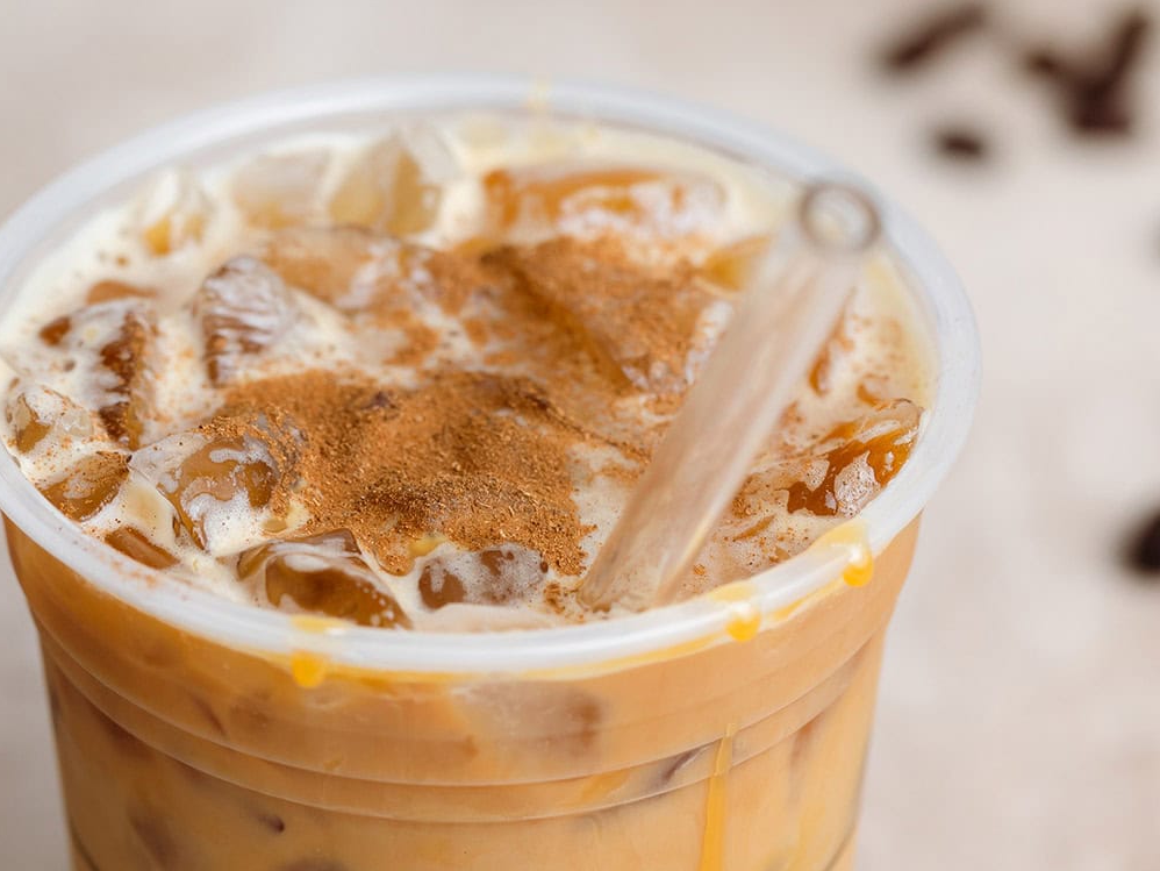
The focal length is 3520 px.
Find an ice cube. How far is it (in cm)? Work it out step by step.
Pixel: (600, 202)
Endpoints: (487, 200), (723, 205)
Size in pixels = √((723 − 487)² + (205 − 200)²) = 236 px
True size ≈ 2.6 cm
Distance from the camera = focal length × true size / size in pixels = 3520 × 2.6 / 236 = 38.8 cm
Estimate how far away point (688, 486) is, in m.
0.320
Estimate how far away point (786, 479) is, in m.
0.346
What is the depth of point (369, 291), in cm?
37.2
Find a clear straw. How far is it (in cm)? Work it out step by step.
Pixel: (738, 397)
Endpoints: (613, 606), (856, 187)
Size in pixels = √((856 − 613)² + (606 − 187)²) = 484 px
True size ≈ 4.3 cm
Distance from the camera = focal length × true size / size in pixels = 3520 × 4.3 / 484 = 31.3 cm
